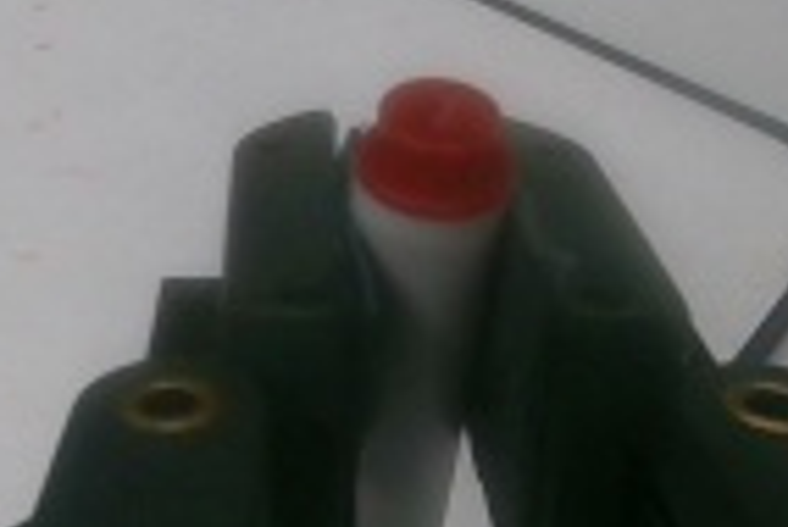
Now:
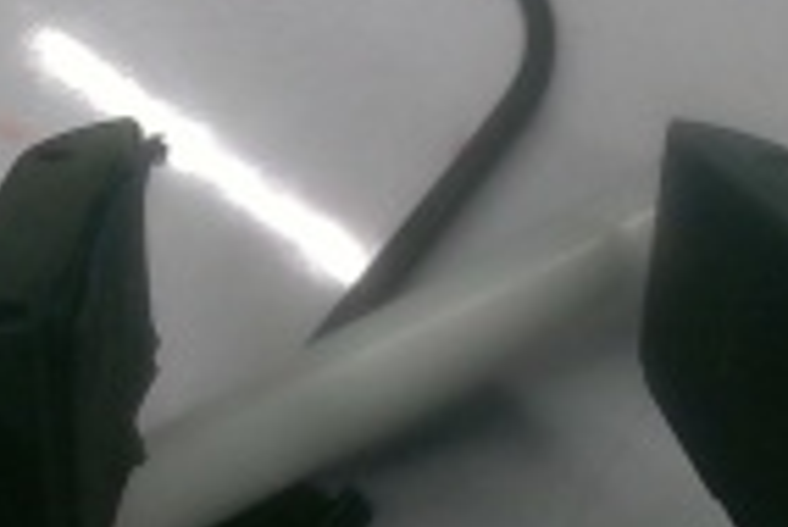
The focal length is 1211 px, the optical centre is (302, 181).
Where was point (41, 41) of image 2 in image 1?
hidden
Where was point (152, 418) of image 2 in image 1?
hidden
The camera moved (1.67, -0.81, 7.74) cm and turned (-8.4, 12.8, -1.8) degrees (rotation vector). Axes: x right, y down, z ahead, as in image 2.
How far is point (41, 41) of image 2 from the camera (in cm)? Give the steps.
Same point in image 1: hidden, so can't triangulate
Estimated depth ≈ 13.8 cm
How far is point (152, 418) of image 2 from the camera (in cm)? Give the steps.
Same point in image 1: hidden, so can't triangulate
Estimated depth ≈ 11.4 cm
